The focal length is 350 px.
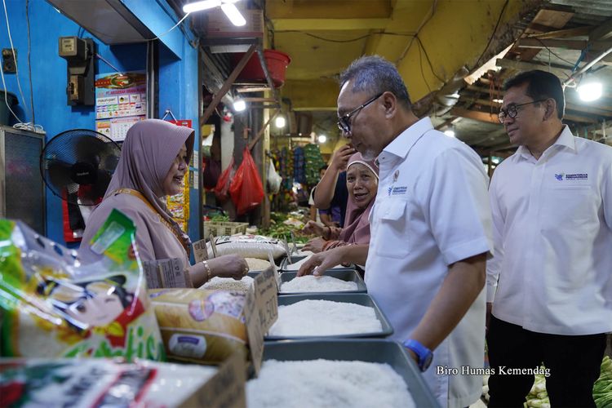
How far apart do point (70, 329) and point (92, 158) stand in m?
2.47

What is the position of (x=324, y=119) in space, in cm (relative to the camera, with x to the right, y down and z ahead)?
(79, -364, 1529)

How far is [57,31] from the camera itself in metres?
3.47

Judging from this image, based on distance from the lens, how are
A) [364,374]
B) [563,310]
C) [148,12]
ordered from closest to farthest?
[364,374]
[563,310]
[148,12]

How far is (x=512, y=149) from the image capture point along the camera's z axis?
1052 centimetres

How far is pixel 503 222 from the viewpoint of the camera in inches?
87.7

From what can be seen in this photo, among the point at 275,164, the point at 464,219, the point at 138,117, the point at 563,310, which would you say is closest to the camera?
the point at 464,219

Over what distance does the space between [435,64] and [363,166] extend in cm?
472

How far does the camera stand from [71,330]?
22.1 inches

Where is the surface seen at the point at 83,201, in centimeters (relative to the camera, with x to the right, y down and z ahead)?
(-170, -2, 271)

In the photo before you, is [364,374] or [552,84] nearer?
[364,374]

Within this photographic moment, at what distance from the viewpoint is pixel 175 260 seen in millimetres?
1271

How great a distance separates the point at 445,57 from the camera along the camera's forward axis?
5715 mm

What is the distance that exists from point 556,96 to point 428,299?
1.60 metres

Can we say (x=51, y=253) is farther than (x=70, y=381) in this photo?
Yes

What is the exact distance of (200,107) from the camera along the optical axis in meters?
3.89

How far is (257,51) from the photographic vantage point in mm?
3840

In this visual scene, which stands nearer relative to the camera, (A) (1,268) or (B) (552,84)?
(A) (1,268)

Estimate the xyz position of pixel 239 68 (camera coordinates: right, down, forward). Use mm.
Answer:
(-701, -1432, 3740)

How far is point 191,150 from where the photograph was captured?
219cm

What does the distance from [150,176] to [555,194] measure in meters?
2.18

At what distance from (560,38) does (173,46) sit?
365 centimetres

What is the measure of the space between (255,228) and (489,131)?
6.11m
